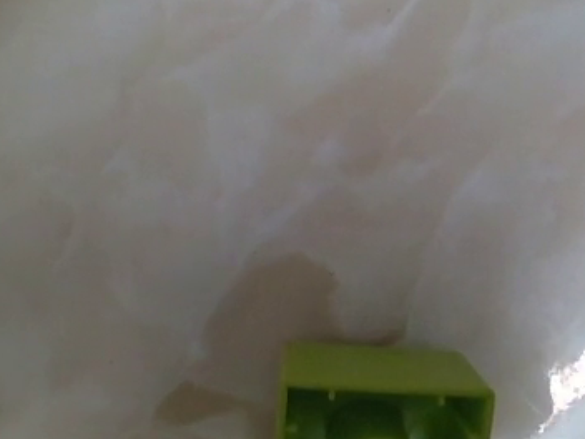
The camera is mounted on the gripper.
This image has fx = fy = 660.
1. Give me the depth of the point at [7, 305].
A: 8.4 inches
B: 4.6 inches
B
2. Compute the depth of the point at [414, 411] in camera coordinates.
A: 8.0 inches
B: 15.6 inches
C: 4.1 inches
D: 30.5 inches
C
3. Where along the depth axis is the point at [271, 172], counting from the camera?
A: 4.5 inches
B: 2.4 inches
A
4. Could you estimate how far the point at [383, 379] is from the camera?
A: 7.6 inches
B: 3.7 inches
B
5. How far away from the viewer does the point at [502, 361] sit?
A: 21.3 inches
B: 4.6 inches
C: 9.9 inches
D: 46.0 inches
B
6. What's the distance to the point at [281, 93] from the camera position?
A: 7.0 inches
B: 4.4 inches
B
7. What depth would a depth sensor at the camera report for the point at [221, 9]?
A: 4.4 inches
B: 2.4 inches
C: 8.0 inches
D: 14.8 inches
A
